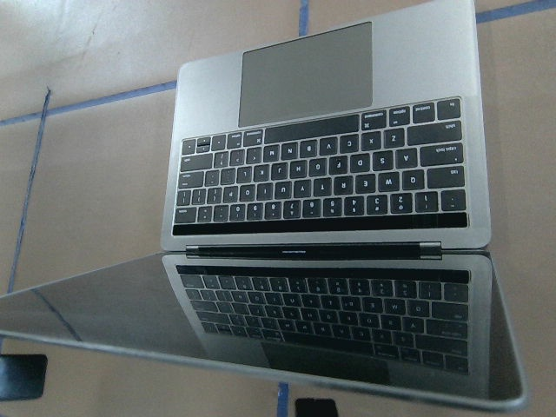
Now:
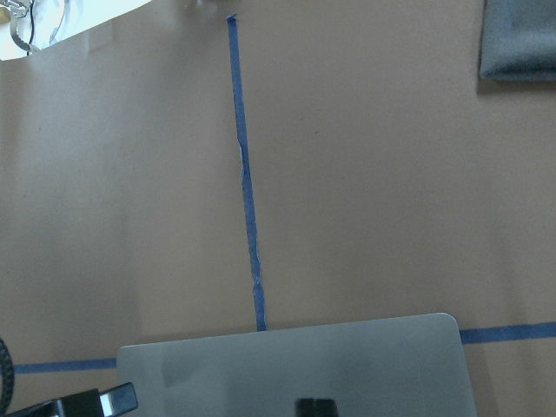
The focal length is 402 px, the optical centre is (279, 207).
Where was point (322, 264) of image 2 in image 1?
out of view
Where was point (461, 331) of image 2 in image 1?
[477, 15]
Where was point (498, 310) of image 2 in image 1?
out of view
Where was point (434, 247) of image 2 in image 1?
out of view
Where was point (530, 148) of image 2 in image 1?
out of view
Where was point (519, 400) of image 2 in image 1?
[519, 60]
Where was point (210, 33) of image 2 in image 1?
out of view
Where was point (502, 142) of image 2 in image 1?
out of view
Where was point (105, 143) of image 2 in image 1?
out of view
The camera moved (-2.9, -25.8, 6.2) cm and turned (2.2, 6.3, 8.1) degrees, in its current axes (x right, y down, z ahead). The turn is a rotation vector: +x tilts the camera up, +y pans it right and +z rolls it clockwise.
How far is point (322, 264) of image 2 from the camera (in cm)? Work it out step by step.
Same point in image 1: out of view, so can't triangulate
Depth by eye ≈ 34.3 cm
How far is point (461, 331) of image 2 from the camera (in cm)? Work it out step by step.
Same point in image 1: (477, 15)
Lens distortion: small
With the camera's turn undone = (477, 15) rotated by (-2.2, -6.3, -8.1) degrees = (396, 20)
Disparity in y = 20 − 331 = -311 px
Pixels from centre = 20 − 207 = -187 px
Depth = (focal length × move down − pixels from centre × move ahead) ÷ disparity = (402 × (-25.8) − (-187) × 6.2) ÷ (-311) = (-10371.6 − (-1159.4)) ÷ (-311) = -9212.2 ÷ (-311) = 29.6 cm
